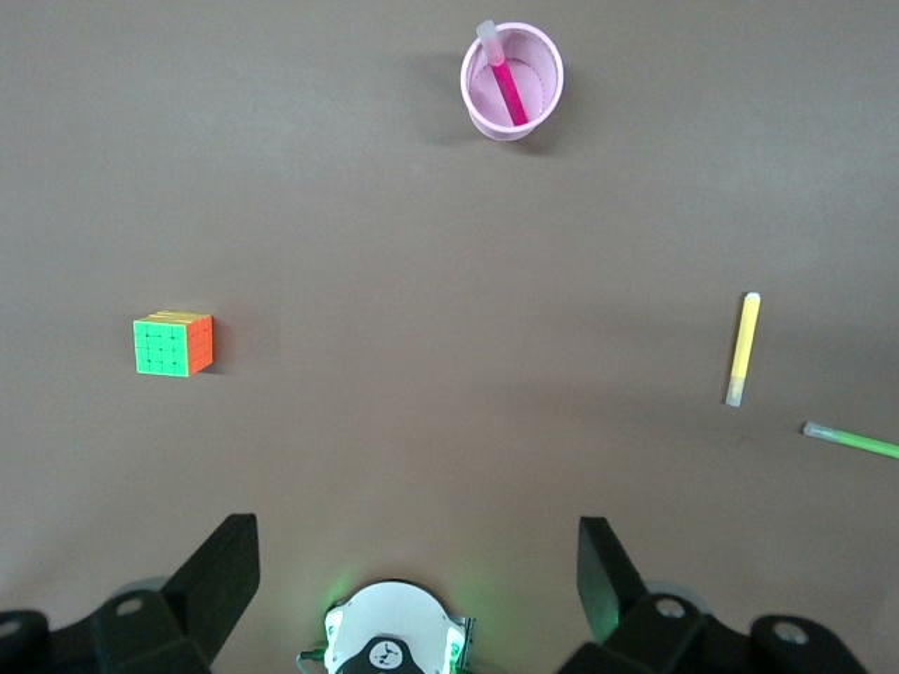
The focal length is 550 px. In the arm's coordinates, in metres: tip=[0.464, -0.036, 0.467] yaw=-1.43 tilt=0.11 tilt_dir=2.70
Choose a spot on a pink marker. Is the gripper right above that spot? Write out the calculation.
Pink marker: pixel (488, 35)
Spot straight below the gripper: (469, 324)
Gap right in the picture ≈ 0.025 m
Gap up in the picture ≈ 0.262 m
Picture right, in the arm's axes = (cos(yaw), sin(yaw)) = (cos(-1.43), sin(-1.43)) = (0.140, -0.990)
Picture up, in the arm's axes = (-sin(yaw), cos(yaw)) = (0.990, 0.140)
Move = gap right × picture right + gap up × picture up = 0.025 × (0.140, -0.990) + 0.262 × (0.990, 0.140) = (0.263, 0.012) m
New position = tip + move = (0.464, -0.036) + (0.263, 0.012) = (0.727, -0.024) m
Length of the move = √(0.263² + 0.012²) = 0.263 m
Lined up (within 0.02 m)? 0.263 ≥ 0.02, so no
